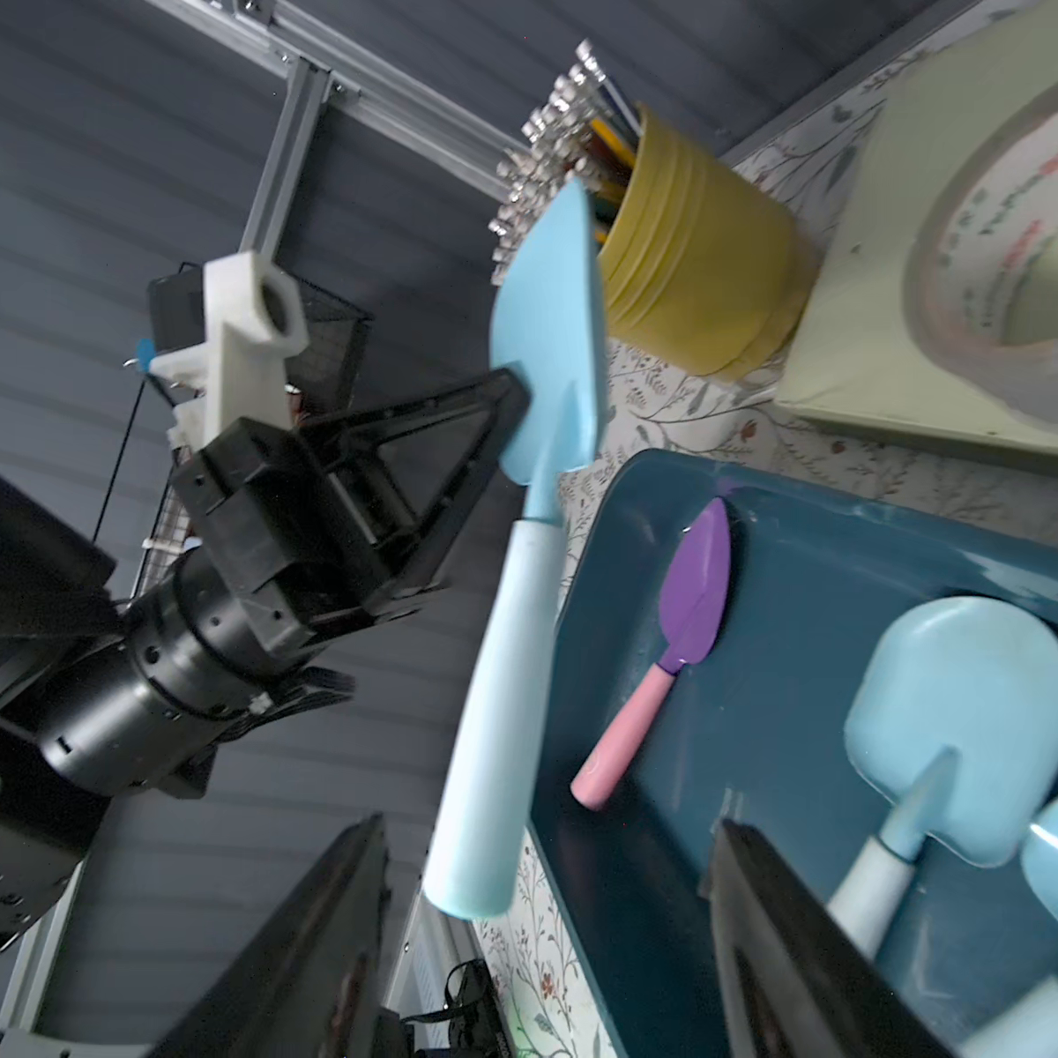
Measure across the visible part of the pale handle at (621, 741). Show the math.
Real span ≈ 10.0 cm
Edges: (581, 803), (667, 672)
Apparent span = √((667 - 581)² + (803 - 672)²) = 157 px
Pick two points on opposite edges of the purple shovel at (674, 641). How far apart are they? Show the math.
Real span ≈ 19.6 cm
Edges: (600, 807), (728, 523)
Apparent span = √((728 - 600)² + (807 - 523)²) = 312 px
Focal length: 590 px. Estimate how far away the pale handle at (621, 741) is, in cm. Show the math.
Depth = focal length × real span / apparent span = 590 × 10.0 / 157 = 37.6 cm
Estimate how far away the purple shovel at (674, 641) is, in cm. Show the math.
Depth = focal length × real span / apparent span = 590 × 19.6 / 312 = 37.1 cm
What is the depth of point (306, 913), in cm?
6.8
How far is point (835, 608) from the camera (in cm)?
30.2
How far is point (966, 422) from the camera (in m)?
0.232
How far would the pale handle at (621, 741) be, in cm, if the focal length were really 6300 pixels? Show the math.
Depth = focal length × real span / apparent span = 6300 × 10.0 / 157 = 401.3 cm
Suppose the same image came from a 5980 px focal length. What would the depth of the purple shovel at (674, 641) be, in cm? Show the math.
Depth = focal length × real span / apparent span = 5980 × 19.6 / 312 = 375.7 cm
